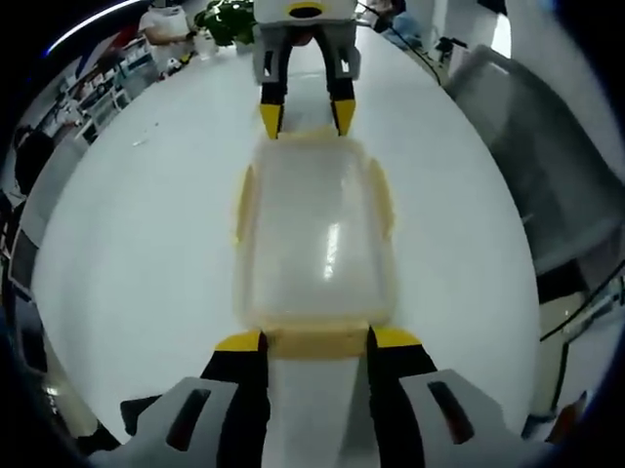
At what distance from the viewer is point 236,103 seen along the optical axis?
261 millimetres

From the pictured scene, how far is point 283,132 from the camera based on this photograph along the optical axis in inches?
8.41

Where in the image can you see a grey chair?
[527,146]

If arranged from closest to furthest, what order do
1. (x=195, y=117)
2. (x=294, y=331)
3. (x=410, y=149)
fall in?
(x=294, y=331)
(x=410, y=149)
(x=195, y=117)

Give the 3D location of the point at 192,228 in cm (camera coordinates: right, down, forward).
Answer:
(-11.0, -0.5, 15.9)

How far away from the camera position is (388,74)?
0.32 metres

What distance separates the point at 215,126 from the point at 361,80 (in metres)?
0.26

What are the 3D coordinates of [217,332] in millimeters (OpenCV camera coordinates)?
(-70, 69, 121)

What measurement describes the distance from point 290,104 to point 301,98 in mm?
23

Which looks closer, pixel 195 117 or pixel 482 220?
pixel 482 220

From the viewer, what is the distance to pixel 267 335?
0.346 ft

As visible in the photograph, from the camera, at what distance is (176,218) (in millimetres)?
165

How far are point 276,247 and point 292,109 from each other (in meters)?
0.20

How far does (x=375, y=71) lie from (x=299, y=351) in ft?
1.58

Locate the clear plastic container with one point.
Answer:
(317, 234)

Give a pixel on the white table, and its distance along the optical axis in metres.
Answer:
(146,224), 0.164 metres

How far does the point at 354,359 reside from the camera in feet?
0.37

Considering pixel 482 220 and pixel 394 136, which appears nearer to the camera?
pixel 482 220

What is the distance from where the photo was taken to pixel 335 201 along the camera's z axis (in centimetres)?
16.7

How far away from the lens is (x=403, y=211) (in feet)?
0.53
